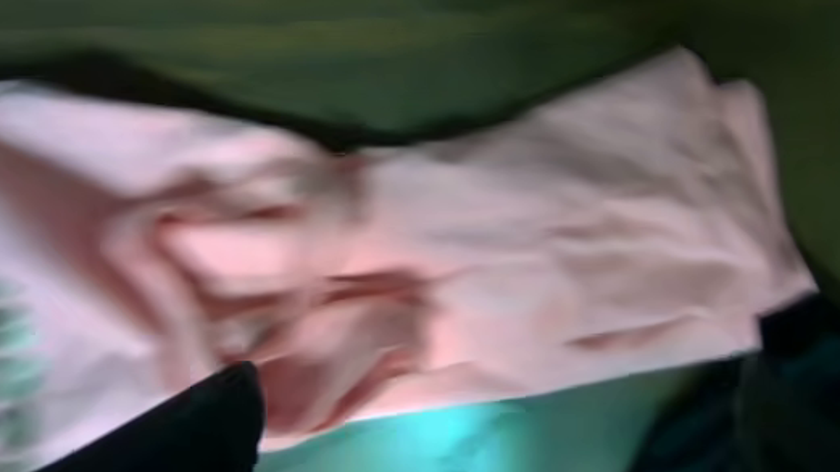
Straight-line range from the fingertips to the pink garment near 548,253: 14.8 centimetres.
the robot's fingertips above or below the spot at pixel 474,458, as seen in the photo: Above.
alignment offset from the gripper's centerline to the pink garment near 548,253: Right: 2.4 centimetres; down: 4.7 centimetres.
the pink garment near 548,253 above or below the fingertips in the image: Above.
